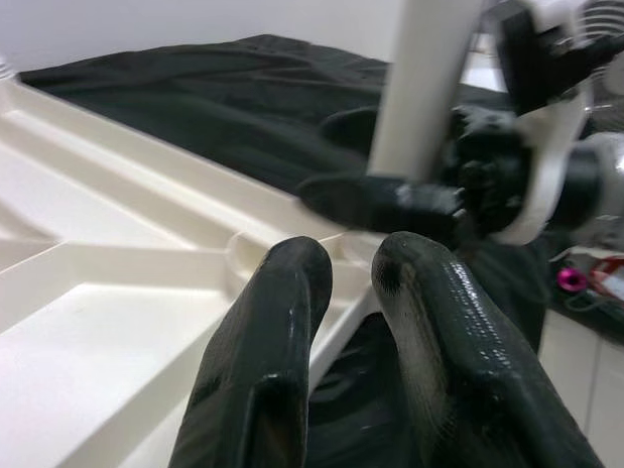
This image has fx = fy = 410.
How far is the spot at (601, 178) from the spot at (324, 296) (millimetres)? Number only.
174
How far is the spot at (603, 203) from the spot at (133, 219) (millimetres)? Number only.
280
How far is the spot at (296, 287) from the spot at (169, 179) (millimetres)? Number only.
256
What's the distance to the spot at (133, 219) from the camera position (millimetres)? Number only.
287
Looking at this photo, what's the depth of the spot at (603, 203) (millimetres)? Number only.
195
Which lies at a shorter distance from the camera: the spot at (324, 296) or the spot at (169, 179)?
spot at (324, 296)
In this picture, how far from the camera is the spot at (601, 178) (millimetres)? Number only.
193
